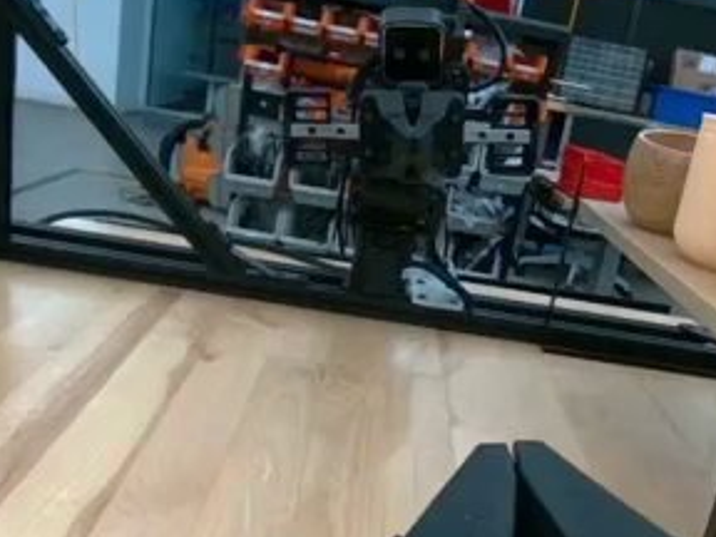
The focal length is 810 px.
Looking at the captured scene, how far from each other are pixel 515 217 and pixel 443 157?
1871mm

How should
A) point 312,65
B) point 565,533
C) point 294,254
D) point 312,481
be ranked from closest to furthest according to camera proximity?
point 565,533 → point 312,481 → point 294,254 → point 312,65

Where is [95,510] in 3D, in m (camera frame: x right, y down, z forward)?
(-0.129, 0.121, 0.404)

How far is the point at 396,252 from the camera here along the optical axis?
0.756 meters

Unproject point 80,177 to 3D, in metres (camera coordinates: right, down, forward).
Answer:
(-1.554, -0.503, 4.774)

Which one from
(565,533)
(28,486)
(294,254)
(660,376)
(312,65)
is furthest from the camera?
(312,65)

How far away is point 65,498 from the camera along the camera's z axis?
1.344 feet

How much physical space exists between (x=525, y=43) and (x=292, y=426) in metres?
2.055

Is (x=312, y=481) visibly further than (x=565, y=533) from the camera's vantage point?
Yes

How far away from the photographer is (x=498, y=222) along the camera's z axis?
2373 mm

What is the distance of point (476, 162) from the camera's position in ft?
1.995

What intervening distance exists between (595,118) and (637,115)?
31.3 cm

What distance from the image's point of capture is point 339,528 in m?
0.416

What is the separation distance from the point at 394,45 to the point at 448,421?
0.901ft

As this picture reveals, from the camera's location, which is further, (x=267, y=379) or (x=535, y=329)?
(x=535, y=329)

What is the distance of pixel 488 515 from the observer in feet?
0.254

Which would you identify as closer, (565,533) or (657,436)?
(565,533)

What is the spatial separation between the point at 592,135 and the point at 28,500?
387.7 cm

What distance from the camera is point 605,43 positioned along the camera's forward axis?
413.5cm

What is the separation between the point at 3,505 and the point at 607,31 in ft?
14.496

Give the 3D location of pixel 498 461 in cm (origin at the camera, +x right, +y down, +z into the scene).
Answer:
(1.7, 2.3, 9.5)

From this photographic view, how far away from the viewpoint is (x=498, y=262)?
246.5 centimetres

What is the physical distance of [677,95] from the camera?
4.089 m
